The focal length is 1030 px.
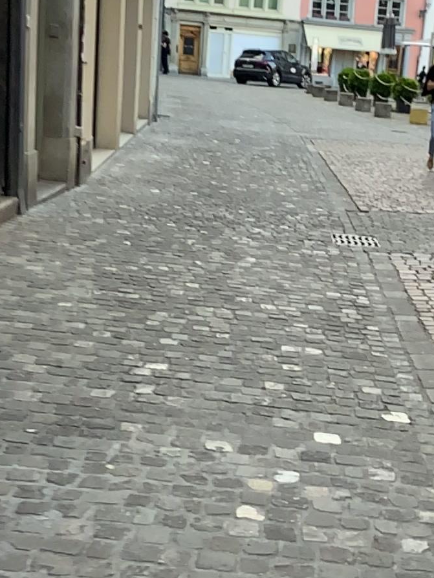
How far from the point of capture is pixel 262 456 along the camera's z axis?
11.4ft

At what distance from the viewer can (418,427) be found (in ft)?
12.7

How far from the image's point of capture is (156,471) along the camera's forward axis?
329 centimetres

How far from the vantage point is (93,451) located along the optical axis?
340 cm

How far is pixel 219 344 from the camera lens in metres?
4.70
